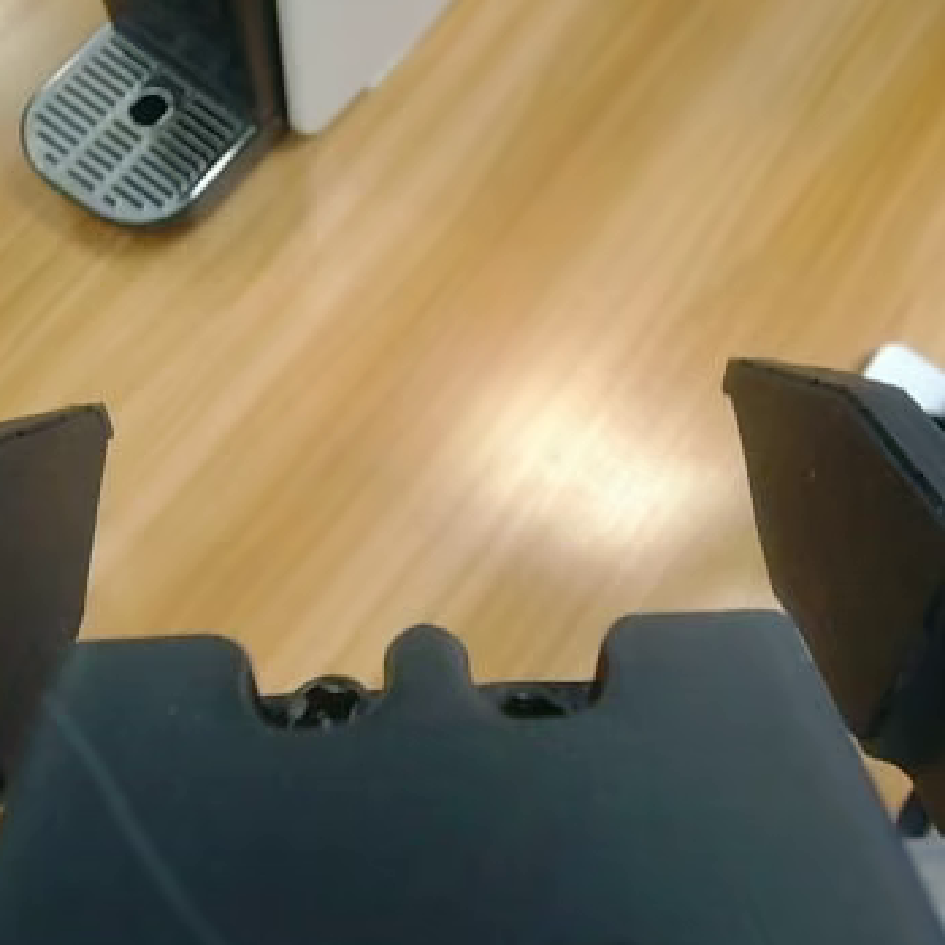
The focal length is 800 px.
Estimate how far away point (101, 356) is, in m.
0.343
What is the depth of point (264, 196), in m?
0.366
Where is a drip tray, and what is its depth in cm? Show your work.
Pixel: (128, 139)
Endpoints: (54, 79), (206, 193)
Apparent size = √((206 − 54)² + (193 − 79)²) = 190 px
Actual size ≈ 8.1 cm
Depth = focal length × actual size ÷ apparent size = 800 × 8.1 ÷ 190 = 34.1 cm
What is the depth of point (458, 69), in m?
0.390
